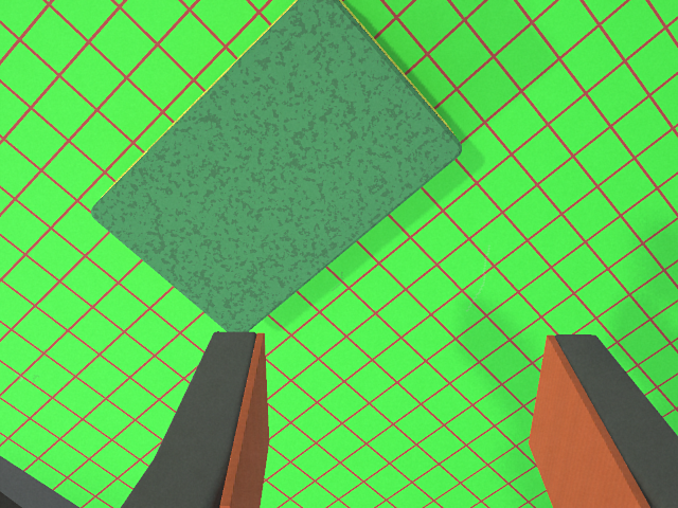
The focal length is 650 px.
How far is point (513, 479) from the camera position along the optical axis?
26.3cm

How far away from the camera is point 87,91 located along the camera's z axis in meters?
0.19

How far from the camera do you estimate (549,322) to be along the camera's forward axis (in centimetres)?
23.1

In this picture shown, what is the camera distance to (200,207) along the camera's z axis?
0.18 m

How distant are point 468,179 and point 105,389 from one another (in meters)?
0.15

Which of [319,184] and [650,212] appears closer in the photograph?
[319,184]

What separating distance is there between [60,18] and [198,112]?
2.07 inches

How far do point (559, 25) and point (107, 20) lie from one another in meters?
0.13

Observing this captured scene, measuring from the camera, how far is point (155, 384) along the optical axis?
0.24 m

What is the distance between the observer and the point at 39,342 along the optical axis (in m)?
0.23

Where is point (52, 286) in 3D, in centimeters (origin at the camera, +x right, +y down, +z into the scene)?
(-9.8, 1.1, 22.1)

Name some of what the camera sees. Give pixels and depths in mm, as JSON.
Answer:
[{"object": "sponge", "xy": [279, 166], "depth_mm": 179}]

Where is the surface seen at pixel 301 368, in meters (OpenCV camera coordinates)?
(-0.014, 0.042, 0.237)

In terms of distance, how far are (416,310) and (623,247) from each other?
0.07 m

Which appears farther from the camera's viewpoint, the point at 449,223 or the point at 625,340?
the point at 625,340

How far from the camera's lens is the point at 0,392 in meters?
0.24

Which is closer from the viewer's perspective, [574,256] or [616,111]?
[616,111]

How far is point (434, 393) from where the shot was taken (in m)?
0.24
